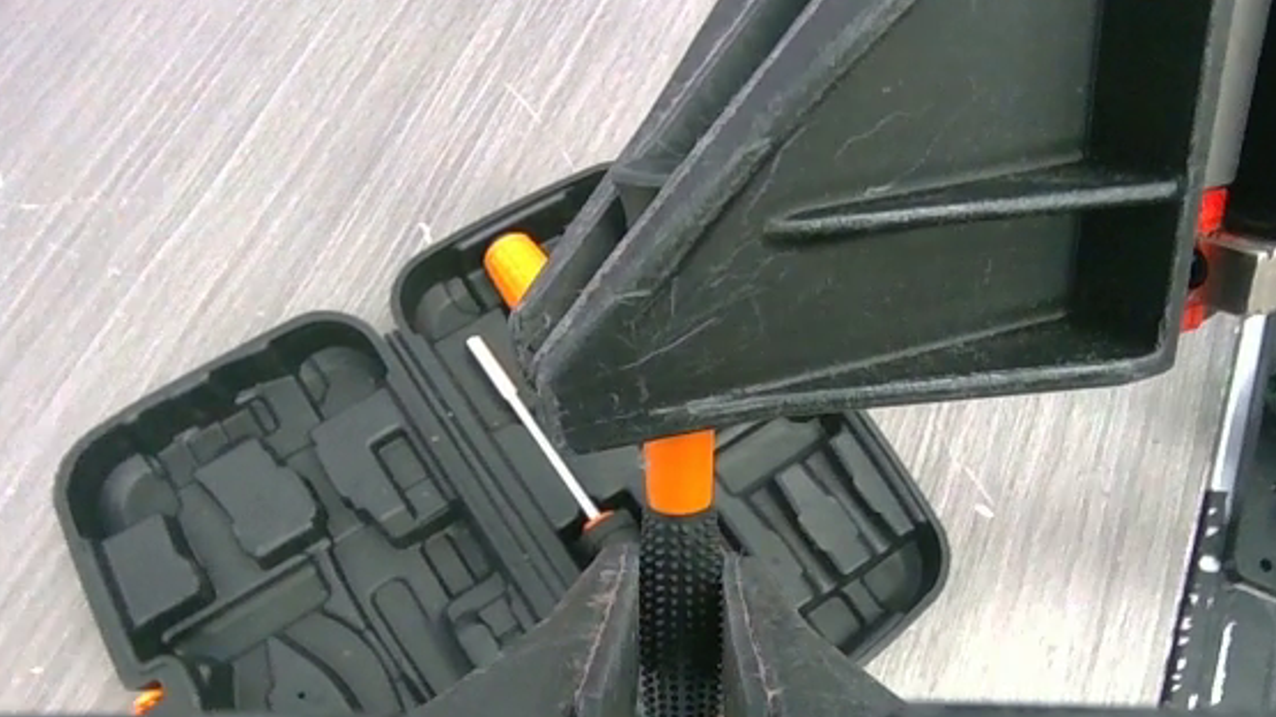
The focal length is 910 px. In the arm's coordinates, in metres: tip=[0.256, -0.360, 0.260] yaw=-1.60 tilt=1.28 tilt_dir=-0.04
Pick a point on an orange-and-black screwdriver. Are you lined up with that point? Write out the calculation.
Orange-and-black screwdriver: pixel (679, 633)
Spot straight below the gripper: (674, 567)
Gap right in the picture ≈ 0.000 m
Gap up in the picture ≈ -0.013 m
Picture right, in the arm's axes = (cos(yaw), sin(yaw)) = (cos(-1.60), sin(-1.60)) = (-0.029, -1.000)
Picture up, in the arm's axes = (-sin(yaw), cos(yaw)) = (1.000, -0.029)
Move = gap right * picture right + gap up * picture up = 0.000 * (-0.029, -1.000) + (-0.013) * (1.000, -0.029) = (-0.013, 0.000) m
Goal = tip + move = (0.256, -0.360) + (-0.013, 0.000) = (0.243, -0.360) m
Length of the move = sqrt((-0.013)^2 + 0.000^2) = 0.013 m
Lined up (within 0.02 m)? 0.013 < 0.02, so yes
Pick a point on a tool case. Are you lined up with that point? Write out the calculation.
Tool case: pixel (323, 525)
Spot straight below the gripper: (674, 567)
Gap right in the picture ≈ -0.137 m
Gap up in the picture ≈ 0.076 m
Picture right, in the arm's axes = (cos(yaw), sin(yaw)) = (cos(-1.60), sin(-1.60)) = (-0.029, -1.000)
Picture up, in the arm's axes = (-sin(yaw), cos(yaw)) = (1.000, -0.029)
Move = gap right * picture right + gap up * picture up = -0.137 * (-0.029, -1.000) + 0.076 * (1.000, -0.029) = (0.080, 0.135) m
Goal = tip + move = (0.256, -0.360) + (0.080, 0.135) = (0.336, -0.225) m
Length of the move = sqrt(0.080^2 + 0.135^2) = 0.157 m
Lined up (within 0.02 m)? 0.157 >= 0.02, so no
